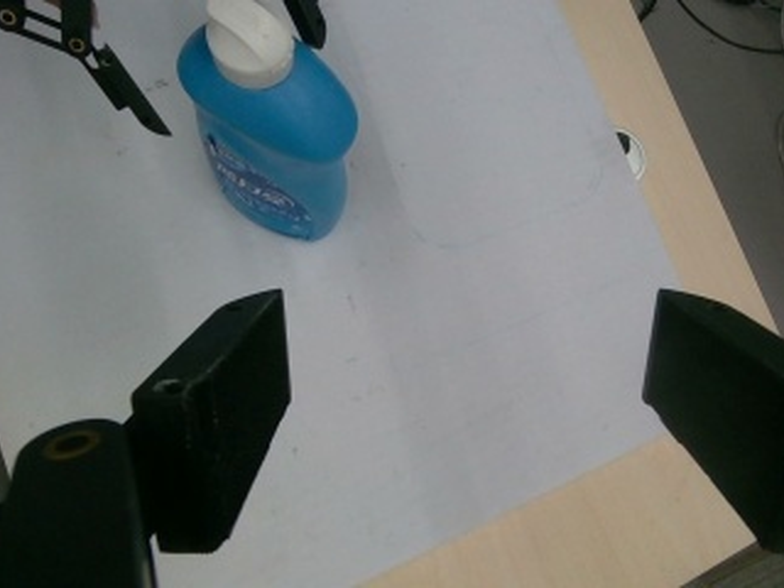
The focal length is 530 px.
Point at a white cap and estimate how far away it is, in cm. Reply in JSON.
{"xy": [248, 35], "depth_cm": 20.1}
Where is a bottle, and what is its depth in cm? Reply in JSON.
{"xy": [275, 116], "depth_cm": 23.2}
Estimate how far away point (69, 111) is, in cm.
37.2
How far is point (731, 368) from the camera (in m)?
0.08
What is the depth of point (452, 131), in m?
0.43
